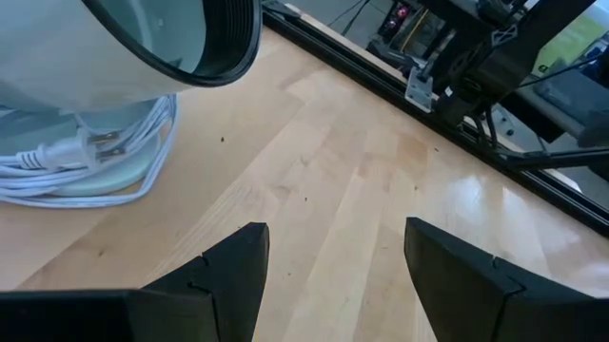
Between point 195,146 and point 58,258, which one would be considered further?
point 195,146

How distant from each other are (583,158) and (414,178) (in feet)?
1.002

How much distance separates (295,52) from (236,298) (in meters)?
0.487

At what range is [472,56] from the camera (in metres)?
0.469

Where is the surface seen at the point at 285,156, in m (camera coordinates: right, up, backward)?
(-0.022, 0.018, -0.320)

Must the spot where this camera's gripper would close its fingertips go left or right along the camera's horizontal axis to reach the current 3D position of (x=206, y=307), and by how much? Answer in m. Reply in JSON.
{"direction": "left", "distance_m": 0.028}

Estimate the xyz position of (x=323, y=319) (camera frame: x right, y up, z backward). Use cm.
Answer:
(1.1, -10.3, -21.7)

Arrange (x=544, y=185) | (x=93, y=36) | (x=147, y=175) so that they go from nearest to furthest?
(x=93, y=36), (x=147, y=175), (x=544, y=185)

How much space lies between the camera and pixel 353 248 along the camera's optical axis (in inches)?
10.77

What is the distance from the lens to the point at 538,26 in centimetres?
40.5

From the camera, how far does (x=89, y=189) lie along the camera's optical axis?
19.6 cm

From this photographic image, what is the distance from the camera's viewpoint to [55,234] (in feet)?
0.597

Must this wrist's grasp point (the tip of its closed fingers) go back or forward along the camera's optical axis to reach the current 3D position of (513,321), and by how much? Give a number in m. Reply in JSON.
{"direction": "back", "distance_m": 0.052}

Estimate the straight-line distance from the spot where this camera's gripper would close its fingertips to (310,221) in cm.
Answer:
16.6

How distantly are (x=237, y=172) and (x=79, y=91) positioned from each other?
14.3 cm

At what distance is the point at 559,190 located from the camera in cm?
54.6

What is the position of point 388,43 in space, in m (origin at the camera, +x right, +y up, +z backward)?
(0.885, 1.419, -3.326)

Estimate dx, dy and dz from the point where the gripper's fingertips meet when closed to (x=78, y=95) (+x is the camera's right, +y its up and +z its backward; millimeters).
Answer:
(-124, 58, -43)

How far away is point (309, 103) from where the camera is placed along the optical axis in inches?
16.23

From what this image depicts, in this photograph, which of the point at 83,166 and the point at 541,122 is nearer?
the point at 83,166

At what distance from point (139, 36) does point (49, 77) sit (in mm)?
81

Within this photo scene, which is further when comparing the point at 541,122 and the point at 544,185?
the point at 541,122

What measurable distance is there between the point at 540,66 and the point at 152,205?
3.577 ft

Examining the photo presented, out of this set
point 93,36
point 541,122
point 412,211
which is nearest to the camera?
point 93,36

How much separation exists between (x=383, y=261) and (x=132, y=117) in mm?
233

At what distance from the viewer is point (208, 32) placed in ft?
0.600

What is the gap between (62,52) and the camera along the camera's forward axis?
11.8 centimetres
